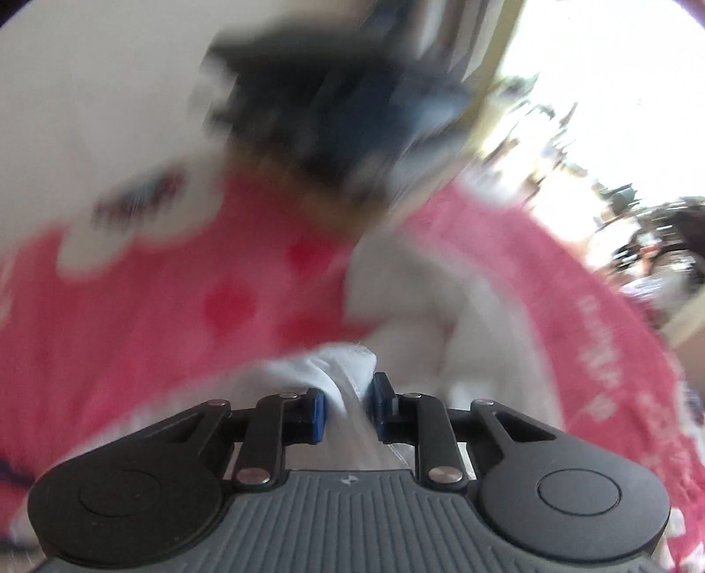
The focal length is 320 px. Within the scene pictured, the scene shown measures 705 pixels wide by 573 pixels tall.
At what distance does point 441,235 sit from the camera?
1.301ft

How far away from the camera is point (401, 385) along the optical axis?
235 mm

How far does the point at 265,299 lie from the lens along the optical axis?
0.286 m

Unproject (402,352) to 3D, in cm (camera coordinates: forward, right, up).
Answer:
(25.7, 4.1, -3.8)

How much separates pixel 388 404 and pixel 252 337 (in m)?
0.187

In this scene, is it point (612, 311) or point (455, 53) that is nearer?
point (612, 311)

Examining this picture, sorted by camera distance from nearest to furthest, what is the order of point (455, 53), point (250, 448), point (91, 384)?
1. point (250, 448)
2. point (91, 384)
3. point (455, 53)

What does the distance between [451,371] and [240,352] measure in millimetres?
163

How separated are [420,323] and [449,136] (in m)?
0.266

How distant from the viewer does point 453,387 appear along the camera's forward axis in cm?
22.5

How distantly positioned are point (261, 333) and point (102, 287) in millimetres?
166

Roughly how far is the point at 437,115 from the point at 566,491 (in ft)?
1.125

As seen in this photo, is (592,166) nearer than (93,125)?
No

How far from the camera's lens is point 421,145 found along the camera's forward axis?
31.2 centimetres

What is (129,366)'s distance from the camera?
21.6cm

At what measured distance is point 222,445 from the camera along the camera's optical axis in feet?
0.248

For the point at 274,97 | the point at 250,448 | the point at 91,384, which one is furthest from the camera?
the point at 274,97

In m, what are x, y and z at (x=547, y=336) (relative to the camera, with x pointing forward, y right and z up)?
(0.344, 0.236, -0.038)

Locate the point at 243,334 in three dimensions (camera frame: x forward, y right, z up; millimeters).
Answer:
(260, -87, -25)

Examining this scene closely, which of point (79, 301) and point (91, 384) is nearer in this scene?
point (91, 384)

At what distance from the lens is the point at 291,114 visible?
274 mm

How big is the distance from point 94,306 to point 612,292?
72.4cm

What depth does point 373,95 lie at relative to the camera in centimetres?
23.0
